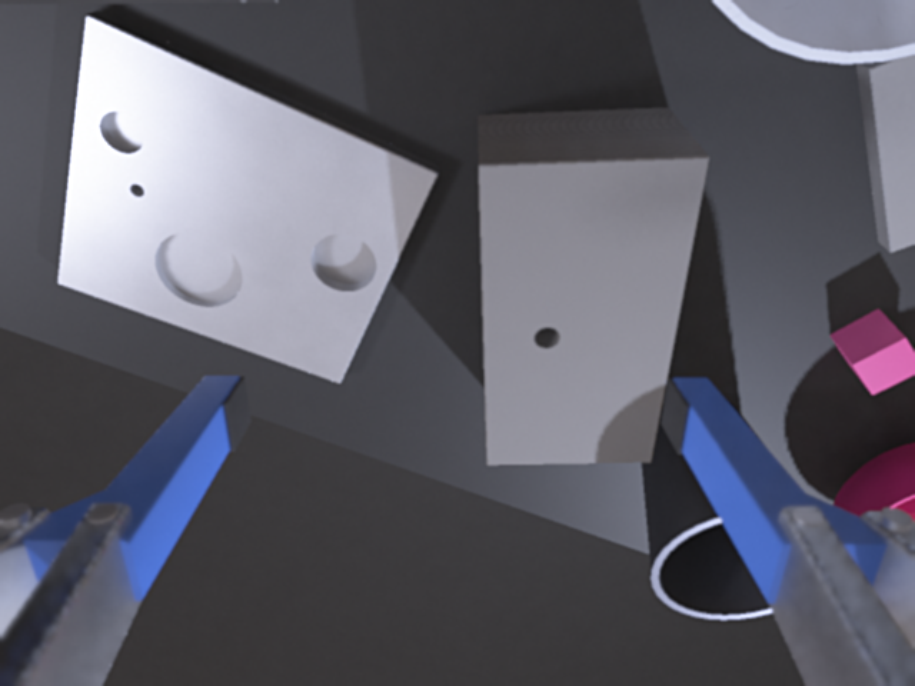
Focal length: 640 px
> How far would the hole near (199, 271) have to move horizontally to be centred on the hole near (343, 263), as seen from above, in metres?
0.064 meters
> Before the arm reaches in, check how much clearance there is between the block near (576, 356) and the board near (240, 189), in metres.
0.016 meters
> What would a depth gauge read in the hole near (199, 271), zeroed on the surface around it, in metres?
0.004 meters
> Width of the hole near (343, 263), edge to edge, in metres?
0.028 meters
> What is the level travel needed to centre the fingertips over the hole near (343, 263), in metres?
0.057 meters
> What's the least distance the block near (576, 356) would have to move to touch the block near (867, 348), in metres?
0.091 meters
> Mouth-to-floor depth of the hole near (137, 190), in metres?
0.006 meters
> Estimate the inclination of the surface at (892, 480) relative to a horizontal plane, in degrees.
80°
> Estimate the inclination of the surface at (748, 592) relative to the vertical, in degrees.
8°
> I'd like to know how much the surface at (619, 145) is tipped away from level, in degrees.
90°
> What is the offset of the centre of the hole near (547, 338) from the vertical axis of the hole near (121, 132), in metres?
0.174 meters
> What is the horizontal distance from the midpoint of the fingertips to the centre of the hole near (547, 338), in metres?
0.046 meters
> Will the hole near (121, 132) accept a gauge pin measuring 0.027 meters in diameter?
no
